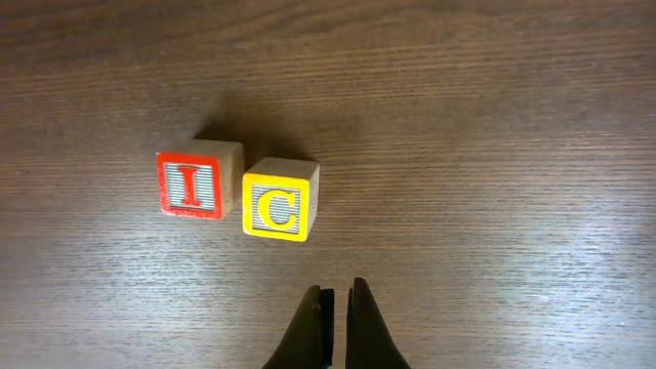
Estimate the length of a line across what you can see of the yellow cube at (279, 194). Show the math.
Physical size ≈ 3.8 cm
Endpoints: (275, 238), (283, 159)
Size in the image = √((283 − 275)² + (238 − 159)²) = 79 px
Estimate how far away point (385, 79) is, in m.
0.152
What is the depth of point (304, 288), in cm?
19.5
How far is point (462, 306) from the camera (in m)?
0.185
